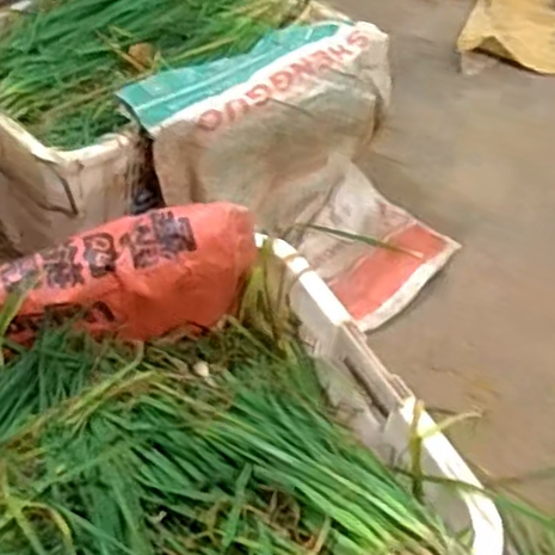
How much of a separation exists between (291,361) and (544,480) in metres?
0.44

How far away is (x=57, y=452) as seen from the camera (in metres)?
0.87

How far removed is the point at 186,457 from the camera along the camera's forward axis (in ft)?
2.84

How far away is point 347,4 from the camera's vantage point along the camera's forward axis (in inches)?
88.29

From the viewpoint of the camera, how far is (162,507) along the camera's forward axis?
2.704ft

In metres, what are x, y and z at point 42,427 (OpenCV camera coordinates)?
(-0.268, 0.171, 0.895)

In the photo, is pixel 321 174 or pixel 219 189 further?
pixel 321 174

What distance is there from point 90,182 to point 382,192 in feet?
2.29

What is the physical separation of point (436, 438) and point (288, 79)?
66.9 cm

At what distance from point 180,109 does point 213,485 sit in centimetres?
61.4

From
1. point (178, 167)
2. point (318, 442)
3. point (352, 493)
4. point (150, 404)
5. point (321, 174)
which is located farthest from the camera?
point (321, 174)

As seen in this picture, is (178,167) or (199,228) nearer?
(199,228)

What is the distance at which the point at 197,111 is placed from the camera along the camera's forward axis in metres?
1.20

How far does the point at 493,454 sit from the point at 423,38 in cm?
128.0

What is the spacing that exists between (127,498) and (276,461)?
6.60 inches

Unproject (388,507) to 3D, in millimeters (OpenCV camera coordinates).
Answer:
(83, 183, 696)

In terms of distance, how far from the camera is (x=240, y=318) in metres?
1.06

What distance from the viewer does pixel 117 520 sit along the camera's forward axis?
793 millimetres

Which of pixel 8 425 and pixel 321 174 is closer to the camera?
pixel 8 425

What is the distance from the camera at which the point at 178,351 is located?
102.9cm

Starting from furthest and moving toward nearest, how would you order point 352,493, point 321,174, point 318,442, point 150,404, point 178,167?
point 321,174 → point 178,167 → point 150,404 → point 318,442 → point 352,493

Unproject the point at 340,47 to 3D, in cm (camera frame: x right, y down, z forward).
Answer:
(10.0, -38.3, 134.7)

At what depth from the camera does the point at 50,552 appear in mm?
791
